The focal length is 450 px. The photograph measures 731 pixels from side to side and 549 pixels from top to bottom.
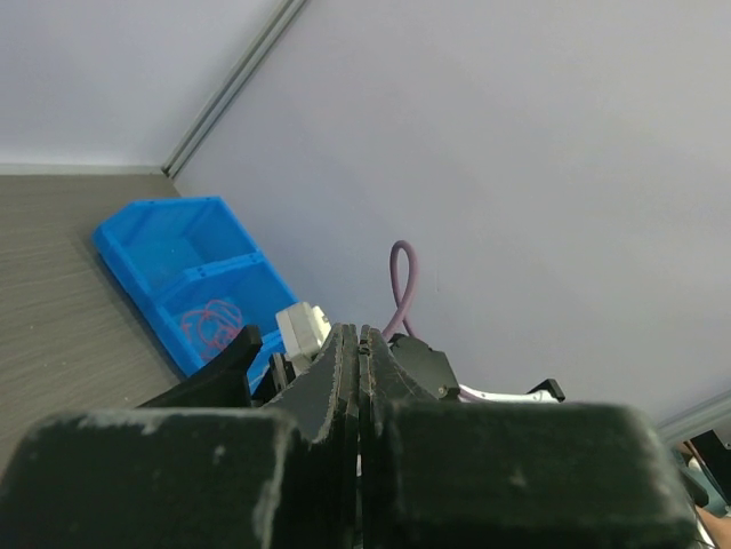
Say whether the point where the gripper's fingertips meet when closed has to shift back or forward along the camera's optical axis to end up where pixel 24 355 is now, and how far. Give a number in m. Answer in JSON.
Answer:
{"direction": "forward", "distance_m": 0.412}

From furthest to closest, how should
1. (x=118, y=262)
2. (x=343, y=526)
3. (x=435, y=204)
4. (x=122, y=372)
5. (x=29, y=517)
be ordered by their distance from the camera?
(x=435, y=204) → (x=118, y=262) → (x=122, y=372) → (x=343, y=526) → (x=29, y=517)

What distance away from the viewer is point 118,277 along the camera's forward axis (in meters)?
0.709

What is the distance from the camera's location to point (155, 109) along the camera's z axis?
2.821 feet

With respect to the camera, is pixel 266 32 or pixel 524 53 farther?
pixel 266 32

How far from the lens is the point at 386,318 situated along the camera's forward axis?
0.922 metres

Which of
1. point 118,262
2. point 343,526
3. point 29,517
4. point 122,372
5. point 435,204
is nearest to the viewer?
point 29,517

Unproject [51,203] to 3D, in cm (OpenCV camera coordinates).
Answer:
(-51.9, -12.2, 73.1)

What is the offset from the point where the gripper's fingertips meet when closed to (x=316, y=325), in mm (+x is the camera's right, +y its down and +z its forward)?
(-29, 13, 140)

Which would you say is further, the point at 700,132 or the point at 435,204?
the point at 435,204

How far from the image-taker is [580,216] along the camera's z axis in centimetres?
74.7

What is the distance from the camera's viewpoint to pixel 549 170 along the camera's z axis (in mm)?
750

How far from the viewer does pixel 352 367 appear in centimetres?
10.2

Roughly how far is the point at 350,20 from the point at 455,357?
668 mm

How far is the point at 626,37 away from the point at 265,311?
761 mm

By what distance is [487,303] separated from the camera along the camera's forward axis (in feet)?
2.745

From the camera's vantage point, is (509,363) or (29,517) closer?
(29,517)

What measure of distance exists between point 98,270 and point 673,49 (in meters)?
0.942

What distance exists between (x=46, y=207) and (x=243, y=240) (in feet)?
1.057

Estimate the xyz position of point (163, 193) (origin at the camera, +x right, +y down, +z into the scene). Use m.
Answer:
(-0.433, -0.177, 0.952)

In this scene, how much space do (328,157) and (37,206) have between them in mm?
503

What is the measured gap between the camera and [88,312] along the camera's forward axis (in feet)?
2.157

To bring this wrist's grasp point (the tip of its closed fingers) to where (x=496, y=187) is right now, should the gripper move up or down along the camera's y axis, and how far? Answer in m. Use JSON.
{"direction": "up", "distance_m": 0.176}

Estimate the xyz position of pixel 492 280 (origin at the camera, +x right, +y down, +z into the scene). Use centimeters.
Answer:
(23.2, 0.7, 82.4)

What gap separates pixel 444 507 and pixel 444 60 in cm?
85.6

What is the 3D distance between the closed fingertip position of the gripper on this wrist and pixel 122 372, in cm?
61.4

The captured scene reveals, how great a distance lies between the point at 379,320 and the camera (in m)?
0.930
